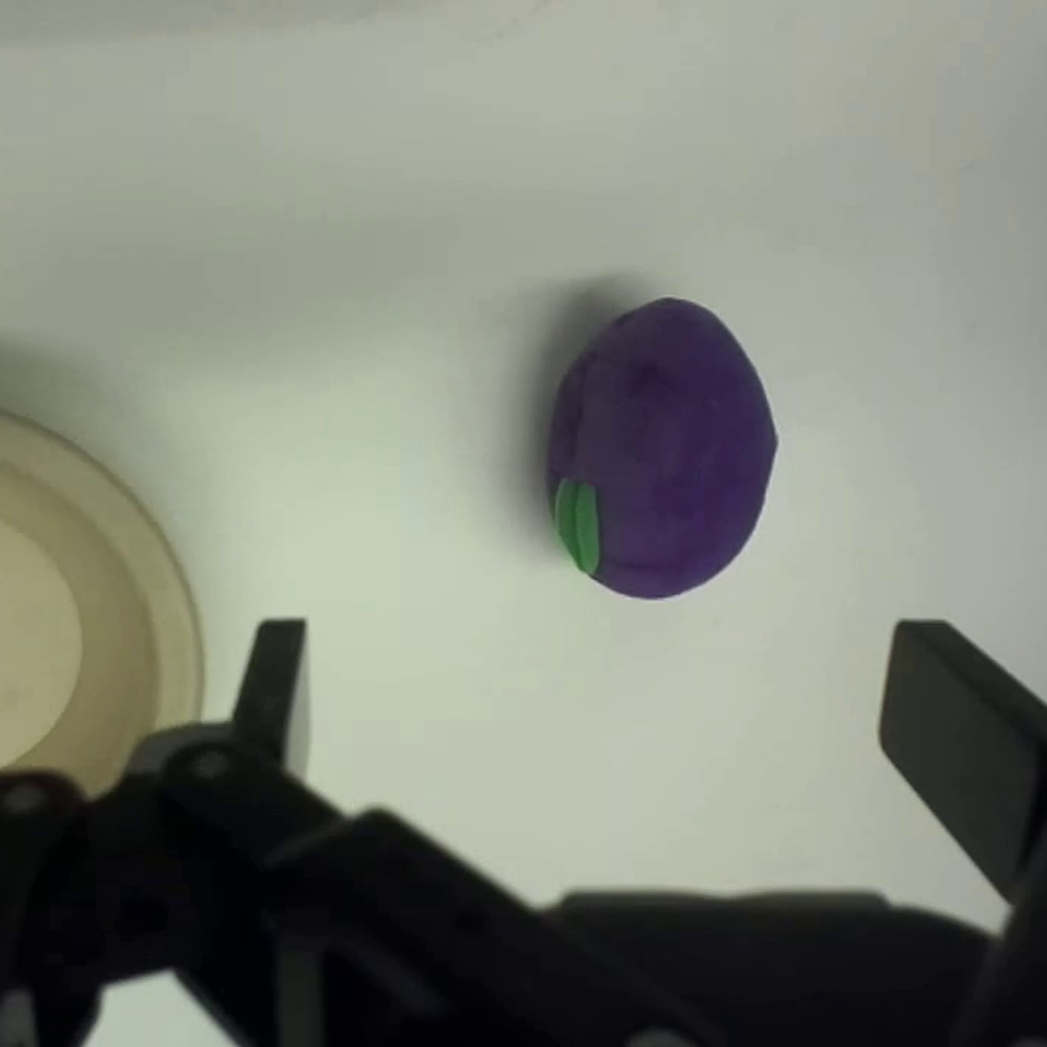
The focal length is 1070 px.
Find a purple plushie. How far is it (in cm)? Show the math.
Pixel: (665, 443)
Endpoints: (626, 593), (694, 305)
Size in pixels = sqrt((694 - 626)^2 + (593 - 305)^2) = 296 px
Real size: about 8.8 cm
Depth = focal length * real size / size in pixels = 1070 * 8.8 / 296 = 31.8 cm
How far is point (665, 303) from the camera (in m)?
0.326
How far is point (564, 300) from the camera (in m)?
0.343
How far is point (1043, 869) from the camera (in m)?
0.091
